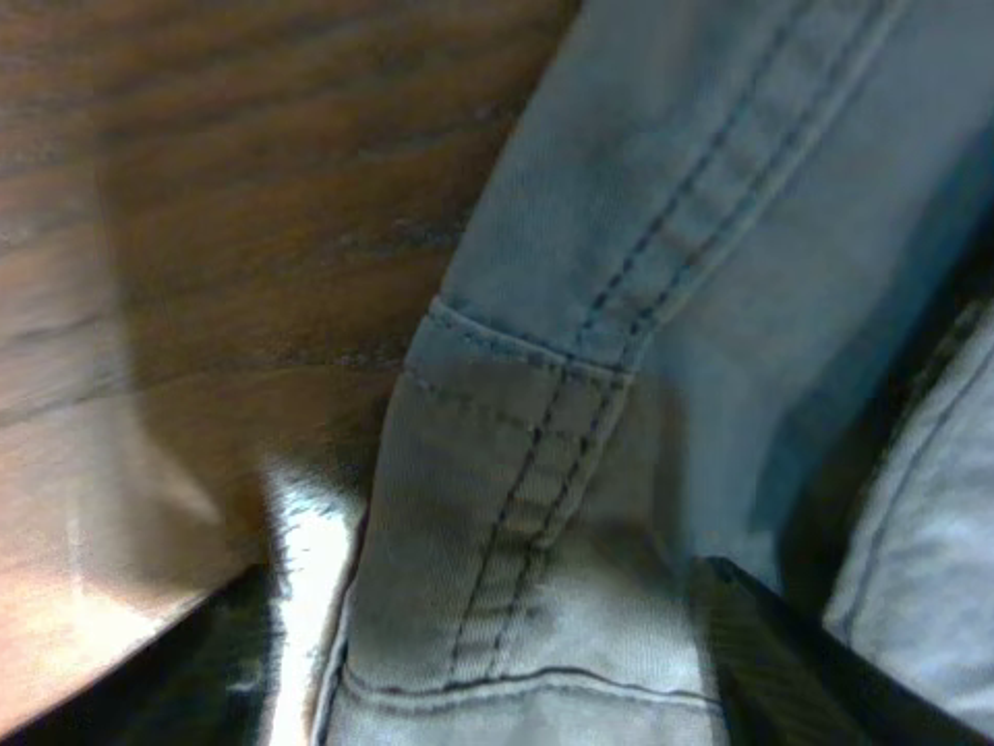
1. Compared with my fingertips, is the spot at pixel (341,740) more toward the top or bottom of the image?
bottom
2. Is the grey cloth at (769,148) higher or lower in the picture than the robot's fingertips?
higher
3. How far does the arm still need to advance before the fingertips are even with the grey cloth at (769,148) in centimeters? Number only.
2.0
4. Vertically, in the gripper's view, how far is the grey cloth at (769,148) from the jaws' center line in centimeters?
up by 6.1
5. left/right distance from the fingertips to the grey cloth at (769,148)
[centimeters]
right by 3.7
